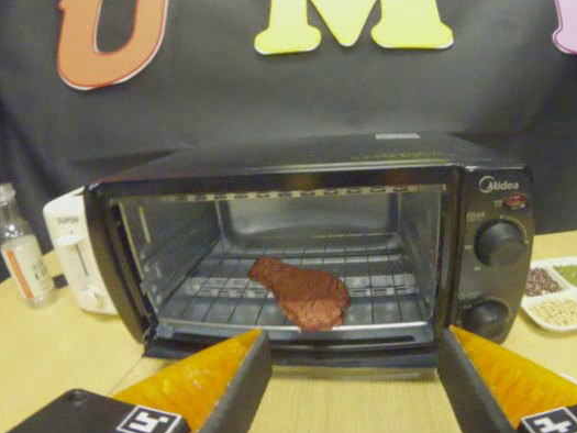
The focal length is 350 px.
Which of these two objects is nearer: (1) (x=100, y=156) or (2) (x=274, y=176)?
(2) (x=274, y=176)

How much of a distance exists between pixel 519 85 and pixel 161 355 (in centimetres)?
71.1

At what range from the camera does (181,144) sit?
1.988 ft

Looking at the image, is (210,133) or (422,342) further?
(210,133)

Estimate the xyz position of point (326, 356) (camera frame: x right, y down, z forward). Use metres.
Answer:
(0.027, 0.136, 0.277)

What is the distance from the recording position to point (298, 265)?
1.356 feet

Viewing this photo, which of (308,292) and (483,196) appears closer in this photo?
(483,196)

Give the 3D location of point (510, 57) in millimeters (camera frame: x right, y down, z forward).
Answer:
(388, -333, 485)

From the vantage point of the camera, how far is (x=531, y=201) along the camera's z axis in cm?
19.7

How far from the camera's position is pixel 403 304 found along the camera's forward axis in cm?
31.0

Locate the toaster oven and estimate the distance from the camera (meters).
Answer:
(318, 247), 0.448 meters

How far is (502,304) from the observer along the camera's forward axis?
225 mm

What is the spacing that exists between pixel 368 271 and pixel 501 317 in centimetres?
17.1

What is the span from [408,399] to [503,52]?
640 mm

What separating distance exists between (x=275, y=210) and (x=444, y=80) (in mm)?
385

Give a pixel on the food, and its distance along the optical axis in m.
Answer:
(303, 292), 0.303 m

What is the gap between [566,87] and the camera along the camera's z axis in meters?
0.477

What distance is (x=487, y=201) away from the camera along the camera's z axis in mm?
203

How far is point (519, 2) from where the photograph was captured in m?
0.440
